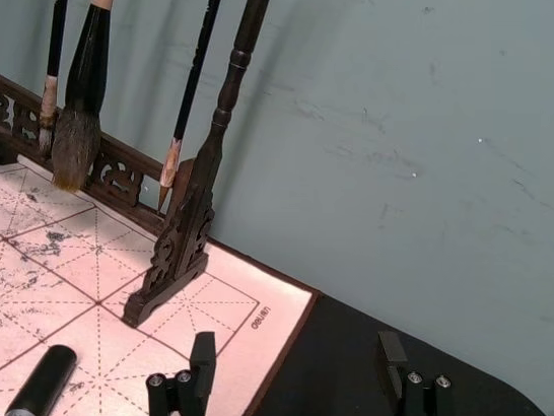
Which has the larger depth value, point (382, 280) or point (495, 0)? -> point (382, 280)
Can you tell how far point (412, 159) is from the camera? Give it in mm. Leave out the unit. -> 378
At what distance from the camera does point (318, 398) appear? Give it in mm. Leave out the unit. -> 297
what is distance of point (496, 88) to the camera
Give it in mm. Leave out the unit. -> 344
Looking at this photo, what's the depth of point (61, 278)? Give it in mm. Leave out the unit. -> 317
Point (107, 275) is how far from the camera? Give it in mm. Leave out the unit. -> 339
Give an estimate of the distance between point (61, 278) and point (412, 159). Give it in mm. Leave out the unit. -> 323
